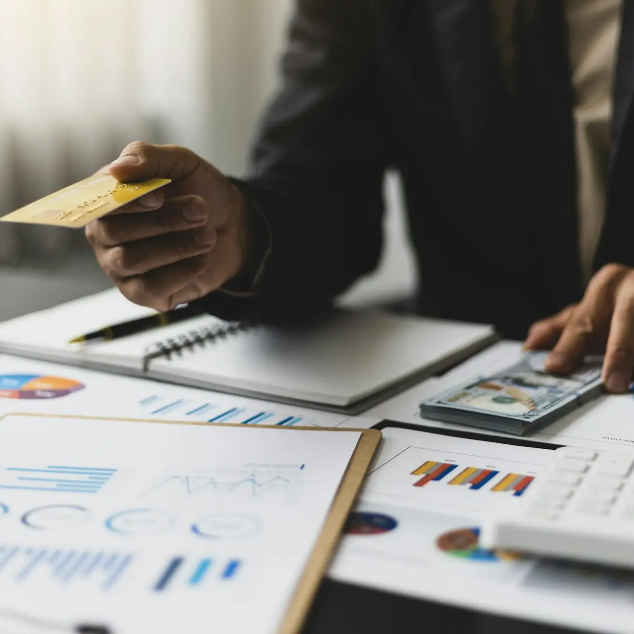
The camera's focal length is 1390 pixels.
Which is nearer to us in this shot, point x=293, y=529 or the spiral notebook? Answer: Point x=293, y=529
Depth reading at the financial report paper at x=116, y=396 (inches)? No need to be exact. Answer: 33 inches
Depth reading at point x=580, y=340 (inches)? No need to be exact. Answer: 35 inches
is the banknote at x=516, y=396 closer than 10 inches to the camera Answer: No
What's the depth of point x=201, y=458 in this frame (inches)? No need to be exact. Answer: 29 inches
How long would a straight line from the banknote at x=516, y=396 to the financial report paper at x=116, y=396 be (inches)? No need to be exact. Answer: 9 inches
If I'm looking through this camera, how far away is point x=553, y=537 (inches)? No need to be exact. Answer: 25 inches
